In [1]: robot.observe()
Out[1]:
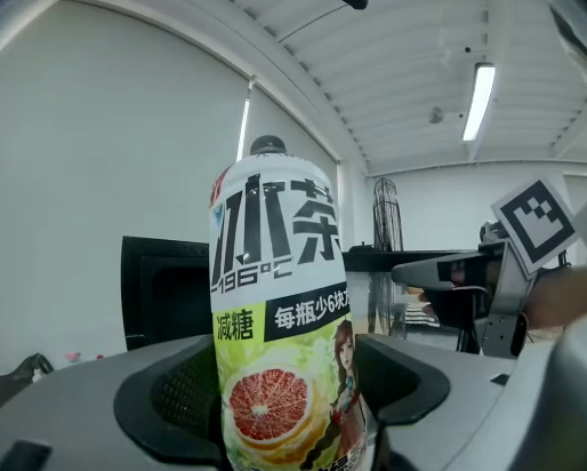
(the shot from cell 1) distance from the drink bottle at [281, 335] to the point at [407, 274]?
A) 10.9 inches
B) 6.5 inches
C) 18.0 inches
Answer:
B
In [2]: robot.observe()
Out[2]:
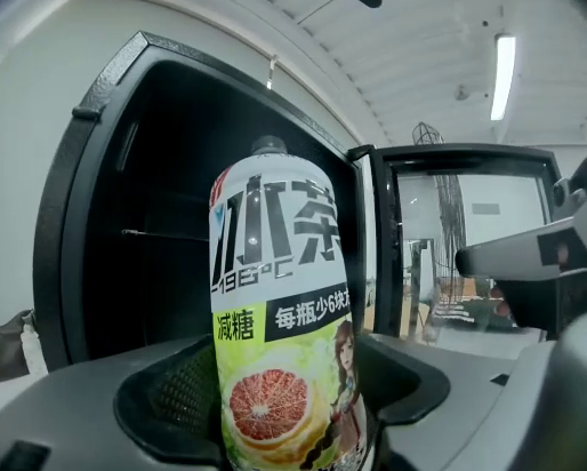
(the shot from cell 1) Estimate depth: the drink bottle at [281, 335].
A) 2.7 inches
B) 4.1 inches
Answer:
A
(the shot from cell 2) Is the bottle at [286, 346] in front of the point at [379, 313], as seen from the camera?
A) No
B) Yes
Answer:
B
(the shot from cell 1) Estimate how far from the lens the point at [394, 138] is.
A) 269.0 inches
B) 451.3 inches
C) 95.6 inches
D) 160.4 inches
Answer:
C
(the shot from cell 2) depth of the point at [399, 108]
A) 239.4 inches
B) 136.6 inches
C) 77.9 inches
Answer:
C
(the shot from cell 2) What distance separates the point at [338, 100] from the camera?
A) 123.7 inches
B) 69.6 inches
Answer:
B
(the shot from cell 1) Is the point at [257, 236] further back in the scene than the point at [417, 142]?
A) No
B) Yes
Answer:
A
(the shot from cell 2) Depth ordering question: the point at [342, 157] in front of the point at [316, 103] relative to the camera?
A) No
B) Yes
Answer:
B
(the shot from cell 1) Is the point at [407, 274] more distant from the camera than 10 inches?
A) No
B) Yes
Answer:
A
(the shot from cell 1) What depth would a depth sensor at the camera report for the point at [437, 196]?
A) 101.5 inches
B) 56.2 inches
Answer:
A
